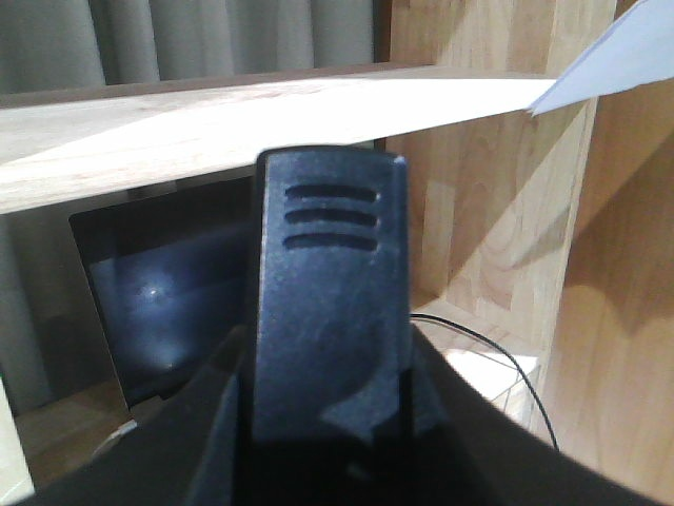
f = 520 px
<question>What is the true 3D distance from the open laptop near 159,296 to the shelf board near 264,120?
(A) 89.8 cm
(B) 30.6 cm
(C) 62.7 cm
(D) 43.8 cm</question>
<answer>(B) 30.6 cm</answer>
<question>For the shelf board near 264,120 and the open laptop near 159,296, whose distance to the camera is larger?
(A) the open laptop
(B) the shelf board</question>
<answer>(A) the open laptop</answer>
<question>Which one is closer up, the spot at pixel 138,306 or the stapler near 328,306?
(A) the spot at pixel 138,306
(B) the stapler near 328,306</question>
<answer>(B) the stapler near 328,306</answer>
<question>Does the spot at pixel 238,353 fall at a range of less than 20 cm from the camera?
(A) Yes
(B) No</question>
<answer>(A) Yes</answer>
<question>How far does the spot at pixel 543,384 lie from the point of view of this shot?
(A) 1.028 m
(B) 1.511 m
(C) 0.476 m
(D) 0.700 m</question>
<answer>(D) 0.700 m</answer>
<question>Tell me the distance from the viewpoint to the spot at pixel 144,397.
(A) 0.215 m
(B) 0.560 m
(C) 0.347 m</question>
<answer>(B) 0.560 m</answer>
